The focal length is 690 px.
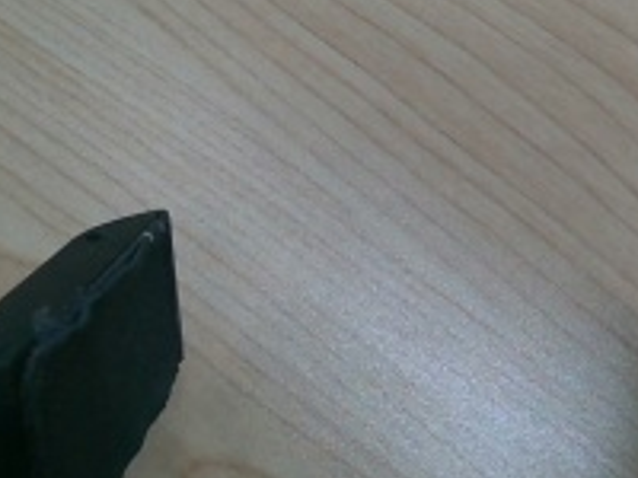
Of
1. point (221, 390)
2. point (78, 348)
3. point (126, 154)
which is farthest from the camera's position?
point (126, 154)

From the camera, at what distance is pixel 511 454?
0.343ft

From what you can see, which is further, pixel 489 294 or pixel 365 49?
pixel 365 49

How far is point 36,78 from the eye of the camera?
0.460 ft

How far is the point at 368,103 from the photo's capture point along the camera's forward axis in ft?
0.442

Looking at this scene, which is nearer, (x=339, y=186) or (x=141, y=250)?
(x=141, y=250)

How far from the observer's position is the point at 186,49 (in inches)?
5.61

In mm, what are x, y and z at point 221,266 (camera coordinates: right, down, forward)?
(-16, 4, 121)

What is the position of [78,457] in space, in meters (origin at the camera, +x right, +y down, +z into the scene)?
(-0.023, 0.021, 0.071)

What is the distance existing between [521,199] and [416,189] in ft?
0.064

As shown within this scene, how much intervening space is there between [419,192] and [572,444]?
5.0 cm

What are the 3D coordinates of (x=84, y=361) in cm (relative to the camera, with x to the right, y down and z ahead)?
(-2.3, 1.2, 7.1)

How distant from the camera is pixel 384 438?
107 millimetres

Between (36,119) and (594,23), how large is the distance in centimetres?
11.5

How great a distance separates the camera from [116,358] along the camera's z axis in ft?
0.257

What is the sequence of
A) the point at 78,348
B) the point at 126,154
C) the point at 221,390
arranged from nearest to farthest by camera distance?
1. the point at 78,348
2. the point at 221,390
3. the point at 126,154

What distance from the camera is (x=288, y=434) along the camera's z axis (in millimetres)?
108

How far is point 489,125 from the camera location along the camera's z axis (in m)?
0.131

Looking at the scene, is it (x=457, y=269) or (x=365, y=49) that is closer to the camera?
(x=457, y=269)

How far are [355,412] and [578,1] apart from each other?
0.102 meters

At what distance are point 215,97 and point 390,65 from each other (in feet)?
0.116

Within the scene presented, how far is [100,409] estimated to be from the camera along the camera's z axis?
0.247ft

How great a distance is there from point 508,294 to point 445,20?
0.207 feet
